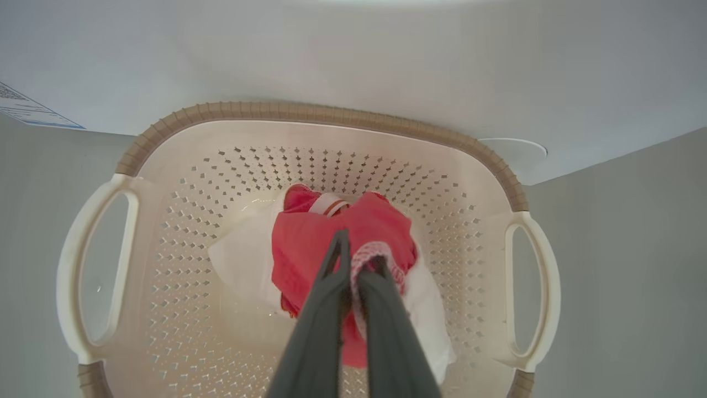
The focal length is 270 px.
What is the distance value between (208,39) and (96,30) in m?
0.076

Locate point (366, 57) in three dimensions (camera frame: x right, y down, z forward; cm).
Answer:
(0.8, -10.4, 17.7)

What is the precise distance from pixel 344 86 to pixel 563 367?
49.8 centimetres

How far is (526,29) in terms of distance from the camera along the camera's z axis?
0.143m

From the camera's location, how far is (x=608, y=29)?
0.135m

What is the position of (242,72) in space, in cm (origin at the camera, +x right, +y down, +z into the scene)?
(-8.3, -10.5, 19.6)

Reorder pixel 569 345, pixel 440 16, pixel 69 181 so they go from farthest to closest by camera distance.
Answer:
pixel 569 345
pixel 69 181
pixel 440 16

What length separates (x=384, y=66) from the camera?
18.3cm

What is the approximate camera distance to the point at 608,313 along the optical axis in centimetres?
42.3

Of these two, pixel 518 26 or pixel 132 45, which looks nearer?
pixel 518 26

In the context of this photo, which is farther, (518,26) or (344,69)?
(344,69)

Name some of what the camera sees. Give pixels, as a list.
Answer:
- basket (309, 112)
- clothes (309, 244)

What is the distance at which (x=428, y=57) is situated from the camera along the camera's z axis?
17.2 cm

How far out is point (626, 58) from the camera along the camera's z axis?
153mm

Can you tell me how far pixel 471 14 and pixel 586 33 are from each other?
0.067 metres

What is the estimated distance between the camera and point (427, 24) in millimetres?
146

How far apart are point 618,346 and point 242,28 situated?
652 mm

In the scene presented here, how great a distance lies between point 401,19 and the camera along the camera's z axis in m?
0.146
